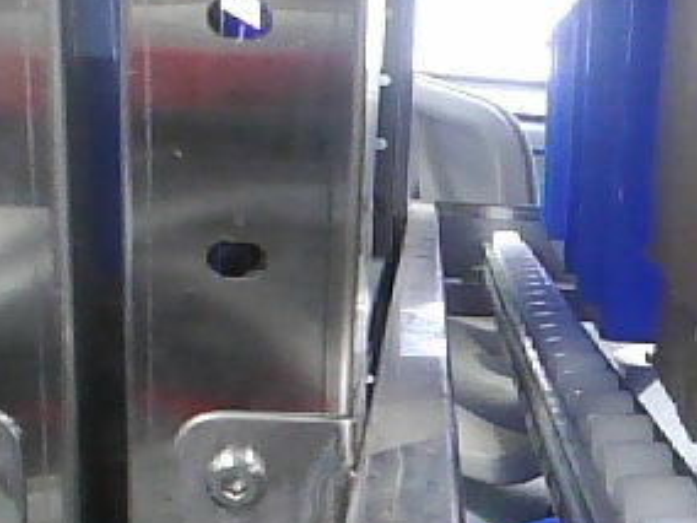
sensor-to-spot at pixel (x=65, y=352) distance: 0.248 m
farther from lens, the spot at pixel (x=200, y=384) or the spot at pixel (x=668, y=477): the spot at pixel (x=668, y=477)
distance from camera to the spot at pixel (x=195, y=332): 0.253 m
the spot at pixel (x=175, y=65) depth (from camera): 0.236 m
distance the spot at pixel (x=281, y=460) to the spot at pixel (x=65, y=352): 0.050 m
estimated 3D distance, the spot at pixel (x=175, y=65) to the spot at pixel (x=668, y=477): 0.229 m
